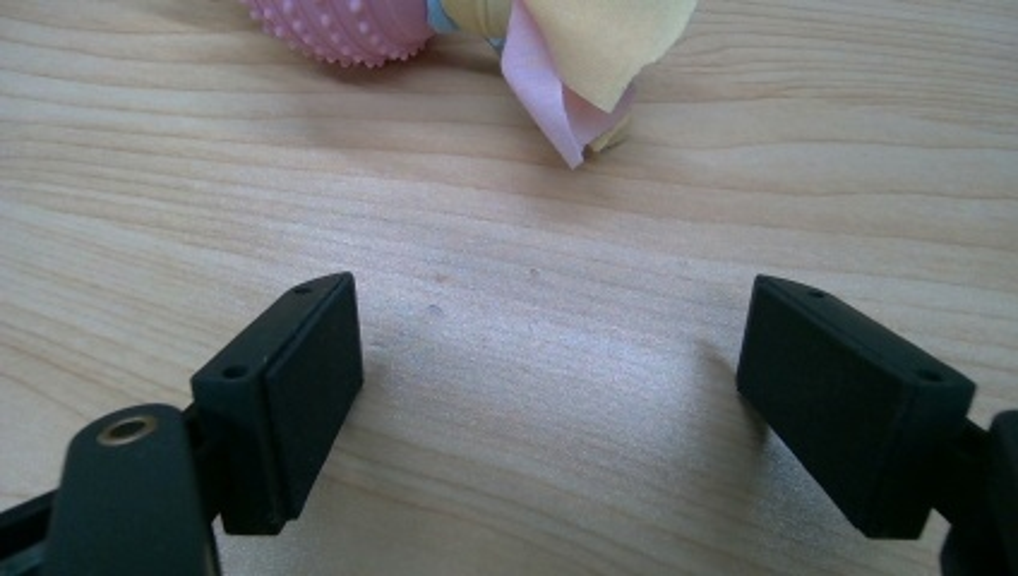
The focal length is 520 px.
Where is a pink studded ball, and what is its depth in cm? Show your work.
Pixel: (368, 32)
Edge pixels: (272, 33), (433, 33)
Span in the image = 433 - 272 = 161 px
Real span ~ 3.8 cm
Distance = focal length * real span / span in the image = 520 * 3.8 / 161 = 12.3 cm
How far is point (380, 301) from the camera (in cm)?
11.0
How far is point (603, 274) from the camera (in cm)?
11.3
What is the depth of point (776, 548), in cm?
8.8
